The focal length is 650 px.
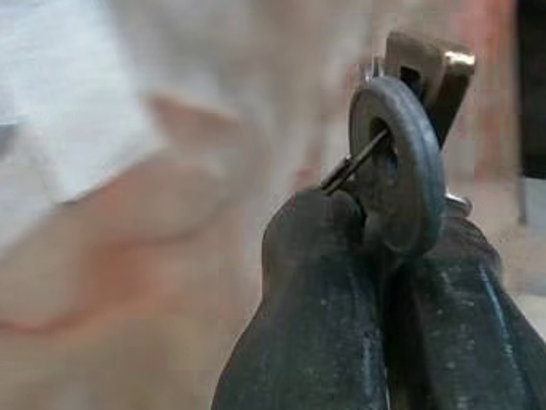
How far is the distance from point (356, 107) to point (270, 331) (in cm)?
3.6

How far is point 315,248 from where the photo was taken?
0.076 meters

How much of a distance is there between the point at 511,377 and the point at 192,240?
14.3 cm

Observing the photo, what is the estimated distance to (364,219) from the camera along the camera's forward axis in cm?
8.4

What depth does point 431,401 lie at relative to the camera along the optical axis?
0.196ft

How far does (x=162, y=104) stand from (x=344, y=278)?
0.116 m

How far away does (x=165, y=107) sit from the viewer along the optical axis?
0.177 m

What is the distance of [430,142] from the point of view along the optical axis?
7.0cm

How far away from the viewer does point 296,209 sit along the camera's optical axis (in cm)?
8.7

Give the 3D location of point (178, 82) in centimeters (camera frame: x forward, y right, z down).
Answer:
(18.1, -2.6, -3.4)

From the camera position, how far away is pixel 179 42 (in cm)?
17.9

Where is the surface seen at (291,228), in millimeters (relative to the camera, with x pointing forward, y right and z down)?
(82, 2, 3)

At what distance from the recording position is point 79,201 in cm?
15.4

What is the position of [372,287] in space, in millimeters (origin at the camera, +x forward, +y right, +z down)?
(73, 11, 9)

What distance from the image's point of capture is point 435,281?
7.0 cm

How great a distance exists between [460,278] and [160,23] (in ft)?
0.414

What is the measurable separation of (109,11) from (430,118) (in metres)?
0.101
